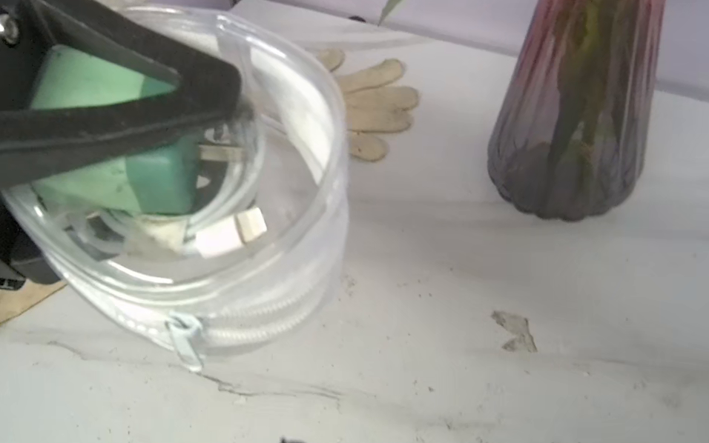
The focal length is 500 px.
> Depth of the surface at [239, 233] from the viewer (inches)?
4.7 inches
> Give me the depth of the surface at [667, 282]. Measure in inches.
16.8 inches
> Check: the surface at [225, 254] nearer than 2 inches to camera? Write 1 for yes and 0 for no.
0
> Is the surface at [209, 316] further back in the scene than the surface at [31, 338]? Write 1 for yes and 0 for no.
0
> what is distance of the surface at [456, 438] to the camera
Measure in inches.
14.4 inches
